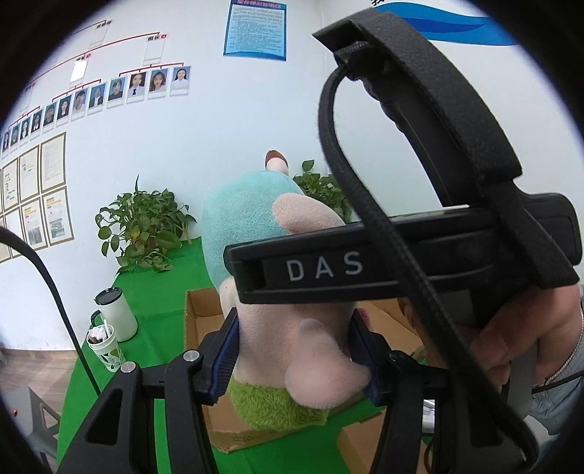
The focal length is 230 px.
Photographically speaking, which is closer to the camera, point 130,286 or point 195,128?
point 130,286

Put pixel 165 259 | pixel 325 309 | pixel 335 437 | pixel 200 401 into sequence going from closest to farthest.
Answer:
pixel 200 401 → pixel 325 309 → pixel 335 437 → pixel 165 259

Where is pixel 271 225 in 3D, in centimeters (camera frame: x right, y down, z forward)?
(-1.2, -1.4, 10.8)

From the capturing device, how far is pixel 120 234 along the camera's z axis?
2.888 feet

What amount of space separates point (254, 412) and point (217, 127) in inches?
56.71

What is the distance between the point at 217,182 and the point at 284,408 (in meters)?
1.37

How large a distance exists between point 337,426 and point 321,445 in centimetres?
4.2

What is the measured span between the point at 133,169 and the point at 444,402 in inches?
60.25

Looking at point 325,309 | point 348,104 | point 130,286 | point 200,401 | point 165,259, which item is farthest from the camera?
point 348,104

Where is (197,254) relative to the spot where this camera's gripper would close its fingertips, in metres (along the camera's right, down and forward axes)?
(-0.455, -0.031, 0.847)

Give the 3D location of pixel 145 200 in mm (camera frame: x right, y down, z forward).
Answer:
(-790, -281, 965)

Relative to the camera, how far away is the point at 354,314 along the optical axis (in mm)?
108

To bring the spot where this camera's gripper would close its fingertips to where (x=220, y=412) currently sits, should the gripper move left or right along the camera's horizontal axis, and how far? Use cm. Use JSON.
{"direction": "left", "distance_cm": 12.1}

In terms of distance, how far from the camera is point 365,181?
1.14 m

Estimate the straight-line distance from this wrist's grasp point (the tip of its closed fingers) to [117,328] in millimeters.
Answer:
509

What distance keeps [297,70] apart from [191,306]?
160.4cm

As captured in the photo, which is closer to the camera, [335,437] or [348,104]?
[335,437]

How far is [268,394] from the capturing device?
0.10 m

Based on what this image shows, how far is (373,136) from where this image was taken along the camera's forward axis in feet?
3.29

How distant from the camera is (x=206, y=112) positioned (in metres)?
1.10

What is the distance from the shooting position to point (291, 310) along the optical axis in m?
0.10

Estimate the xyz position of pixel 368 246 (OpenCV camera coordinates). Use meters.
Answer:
(0.019, -0.002, 0.057)

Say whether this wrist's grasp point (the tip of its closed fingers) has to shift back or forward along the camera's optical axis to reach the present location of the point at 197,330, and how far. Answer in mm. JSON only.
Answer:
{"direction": "forward", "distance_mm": 333}

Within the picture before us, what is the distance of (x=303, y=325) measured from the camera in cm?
9.7

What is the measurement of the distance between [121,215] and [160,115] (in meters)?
0.66

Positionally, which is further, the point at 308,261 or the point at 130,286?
the point at 130,286

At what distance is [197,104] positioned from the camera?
1.06 m
